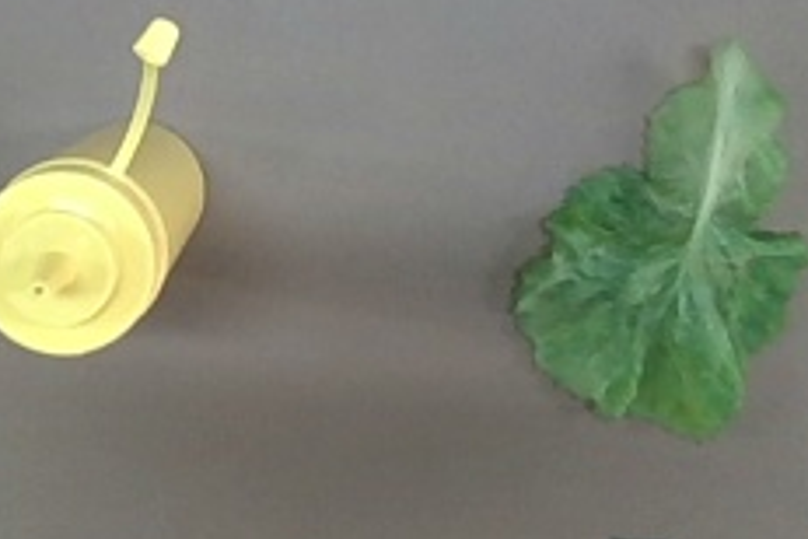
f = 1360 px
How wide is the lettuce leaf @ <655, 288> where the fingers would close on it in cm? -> Roughly 10 centimetres.
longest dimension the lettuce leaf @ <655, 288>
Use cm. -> I'd put the lettuce leaf @ <655, 288> at 16 centimetres.
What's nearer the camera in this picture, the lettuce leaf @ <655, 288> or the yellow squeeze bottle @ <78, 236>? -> The yellow squeeze bottle is closer.
